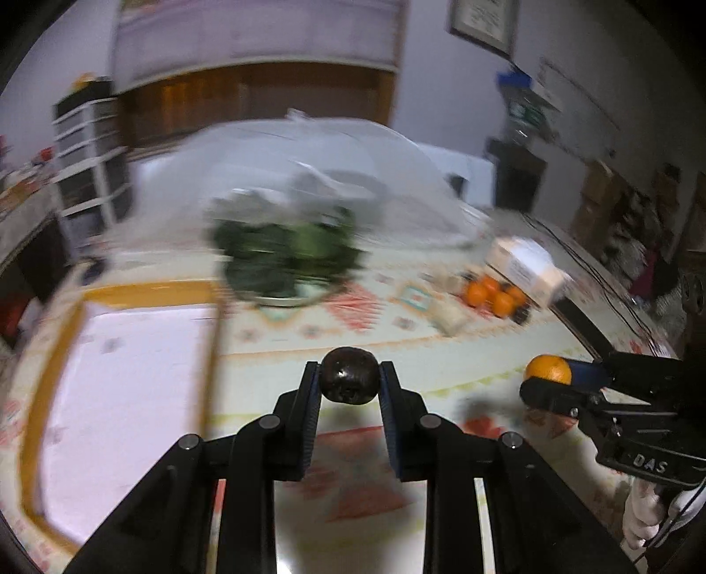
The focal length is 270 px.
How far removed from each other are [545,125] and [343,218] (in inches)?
81.65

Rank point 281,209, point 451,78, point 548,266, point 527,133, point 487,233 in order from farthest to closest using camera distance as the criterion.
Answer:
point 527,133
point 451,78
point 487,233
point 281,209
point 548,266

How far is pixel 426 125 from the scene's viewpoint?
49.12 inches

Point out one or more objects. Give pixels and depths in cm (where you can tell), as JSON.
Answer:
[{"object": "mesh food cover", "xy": [336, 177]}, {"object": "patterned tablecloth", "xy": [309, 327], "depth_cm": 30.6}, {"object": "small dark round fruit", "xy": [350, 374], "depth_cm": 10.8}, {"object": "tissue pack", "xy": [525, 265], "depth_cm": 38.6}, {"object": "orange", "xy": [548, 369], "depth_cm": 12.6}]

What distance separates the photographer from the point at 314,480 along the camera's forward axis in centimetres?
18.0

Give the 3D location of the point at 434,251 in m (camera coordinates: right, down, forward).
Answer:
(0.153, -0.087, 0.474)

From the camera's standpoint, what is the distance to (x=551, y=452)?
0.20 m

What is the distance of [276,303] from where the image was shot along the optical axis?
31.8 centimetres

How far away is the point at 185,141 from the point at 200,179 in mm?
1111

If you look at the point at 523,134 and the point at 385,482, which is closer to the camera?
the point at 385,482

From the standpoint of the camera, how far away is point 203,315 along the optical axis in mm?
293

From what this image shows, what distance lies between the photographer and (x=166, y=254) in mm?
379

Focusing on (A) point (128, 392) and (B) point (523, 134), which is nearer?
(A) point (128, 392)

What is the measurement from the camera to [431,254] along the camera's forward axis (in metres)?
0.46

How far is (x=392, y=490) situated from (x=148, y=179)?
101.4 cm

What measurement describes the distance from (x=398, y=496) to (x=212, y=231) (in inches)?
14.02

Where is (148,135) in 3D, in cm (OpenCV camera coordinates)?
(-114.9, -93.5, 101.1)

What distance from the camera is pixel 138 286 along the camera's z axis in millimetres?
265
